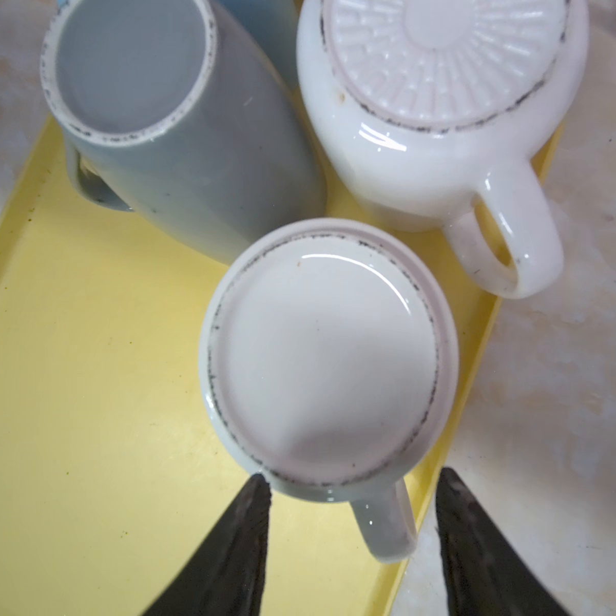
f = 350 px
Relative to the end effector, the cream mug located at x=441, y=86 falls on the right.
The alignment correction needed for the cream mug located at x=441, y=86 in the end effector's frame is 0.029 meters to the right and 0.093 meters up.
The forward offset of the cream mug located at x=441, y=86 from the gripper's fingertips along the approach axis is 0.055 meters.
